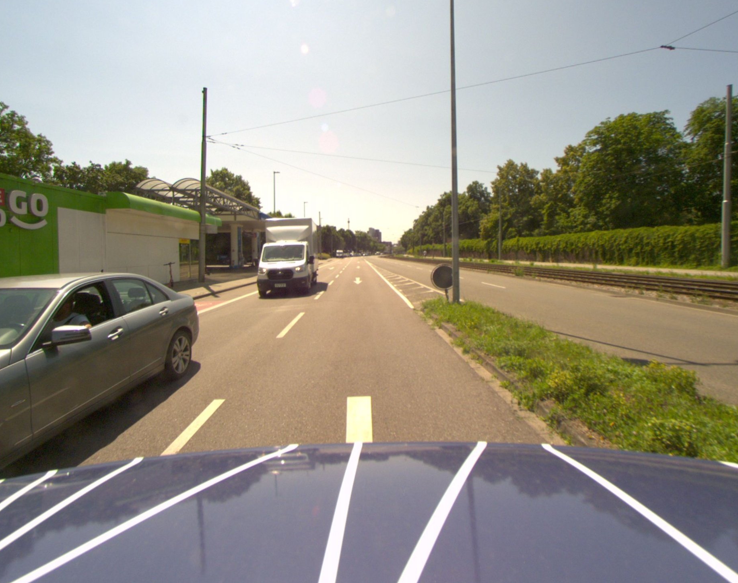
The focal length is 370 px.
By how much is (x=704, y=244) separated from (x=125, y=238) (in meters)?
31.8

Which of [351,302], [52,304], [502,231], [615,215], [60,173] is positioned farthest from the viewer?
[502,231]

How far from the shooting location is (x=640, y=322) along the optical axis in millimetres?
8581

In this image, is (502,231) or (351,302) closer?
(351,302)

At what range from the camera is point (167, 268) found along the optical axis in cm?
1852

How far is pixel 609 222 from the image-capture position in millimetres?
34407

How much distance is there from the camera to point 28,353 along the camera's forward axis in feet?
9.08

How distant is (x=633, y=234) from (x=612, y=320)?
81.3 ft

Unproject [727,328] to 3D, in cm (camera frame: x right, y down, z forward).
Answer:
(739, 74, 786)

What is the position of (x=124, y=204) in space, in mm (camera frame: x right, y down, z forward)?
(-9277, -3326, 13420)

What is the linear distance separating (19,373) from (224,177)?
66.0 metres

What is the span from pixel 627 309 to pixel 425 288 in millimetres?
7534

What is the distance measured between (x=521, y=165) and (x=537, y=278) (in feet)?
136

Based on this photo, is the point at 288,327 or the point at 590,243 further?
the point at 590,243

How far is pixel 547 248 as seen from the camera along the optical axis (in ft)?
134

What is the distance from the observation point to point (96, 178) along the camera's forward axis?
43663 millimetres

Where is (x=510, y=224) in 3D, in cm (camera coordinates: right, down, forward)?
(2044, -985, 5307)

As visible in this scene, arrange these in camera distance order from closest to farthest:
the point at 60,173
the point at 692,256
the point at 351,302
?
1. the point at 351,302
2. the point at 692,256
3. the point at 60,173

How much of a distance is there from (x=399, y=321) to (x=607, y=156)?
37560 millimetres

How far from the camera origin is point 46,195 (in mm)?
10859

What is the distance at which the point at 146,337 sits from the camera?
4082 millimetres

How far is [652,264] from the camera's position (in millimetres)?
26820

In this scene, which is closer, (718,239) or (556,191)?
(718,239)
